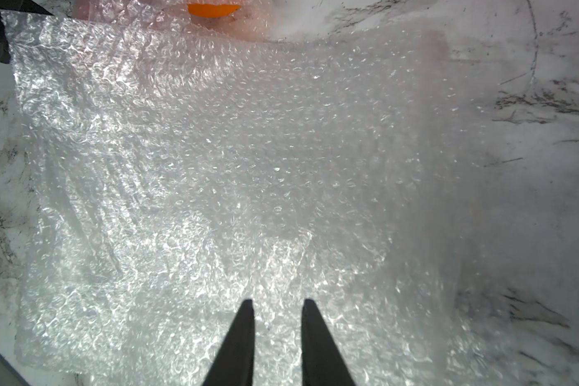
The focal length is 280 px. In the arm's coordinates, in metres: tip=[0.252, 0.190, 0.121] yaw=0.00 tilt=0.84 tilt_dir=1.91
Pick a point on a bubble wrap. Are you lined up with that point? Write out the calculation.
Bubble wrap: at (236, 169)
Going straight down, the gripper lands at: (332, 287)
Gap right in the picture ~ -0.062 m
Gap up in the picture ~ 0.076 m
Picture right, in the arm's axes = (cos(yaw), sin(yaw)) = (cos(0.00), sin(0.00)) = (1.000, 0.000)
Picture up, in the arm's axes = (-sin(yaw), cos(yaw)) = (0.000, 1.000)
Move = gap right * picture right + gap up * picture up = -0.062 * (1.000, 0.000) + 0.076 * (0.000, 1.000) = (-0.062, 0.076) m
New position = tip + move = (0.252, 0.190) + (-0.062, 0.076) = (0.190, 0.266) m
Length of the move = sqrt((-0.062)**2 + 0.076**2) = 0.098 m
Lined up (within 0.02 m)? 0.098 >= 0.02, so no
